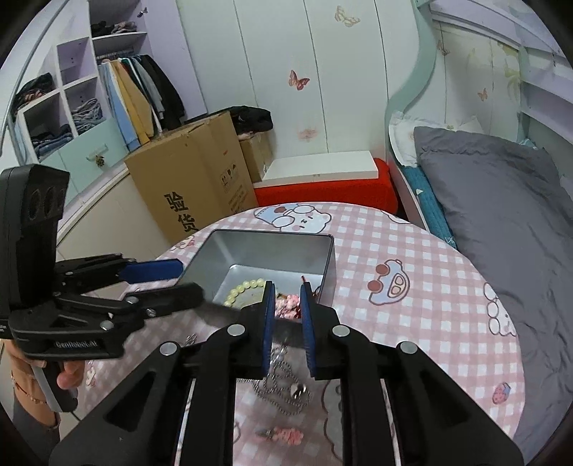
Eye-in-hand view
Judging by depth only, is the spot at (431, 348) nearer to the viewer than the spot at (133, 288)?
[A] No [B] Yes
B
Tell which is farther away: the spot at (389, 270) or the spot at (121, 242).
[A] the spot at (389, 270) [B] the spot at (121, 242)
B
What's the distance from my viewpoint to the spot at (114, 245)?
[A] 42 centimetres [B] 76 centimetres
B
Work out how far the spot at (133, 288) is from the spot at (431, 348).
[A] 42 centimetres [B] 126 centimetres [C] 24 centimetres [D] 72 centimetres
A
